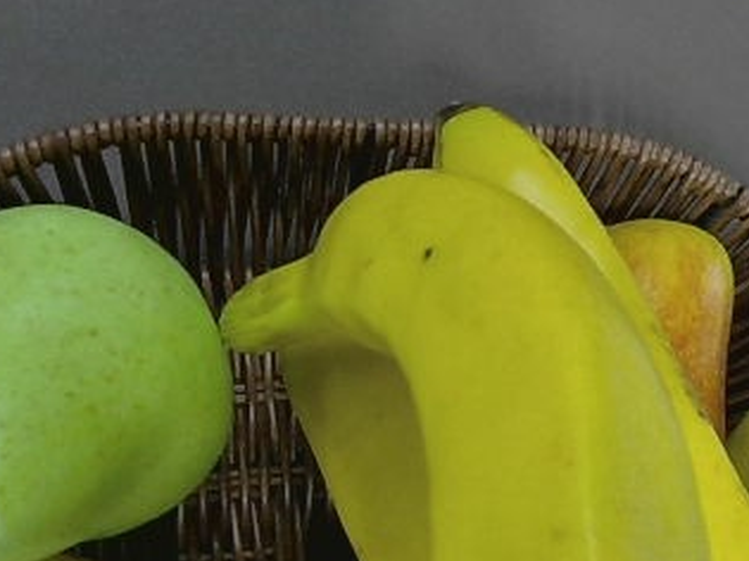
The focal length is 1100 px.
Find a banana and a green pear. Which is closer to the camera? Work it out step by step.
Banana: pixel (481, 400), depth: about 12.3 cm
Green pear: pixel (60, 367), depth: about 20.9 cm
Depths: 12.3 < 20.9
Closer to the camera: banana
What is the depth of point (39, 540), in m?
0.20
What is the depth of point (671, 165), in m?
0.30
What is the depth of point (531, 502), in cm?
11.2
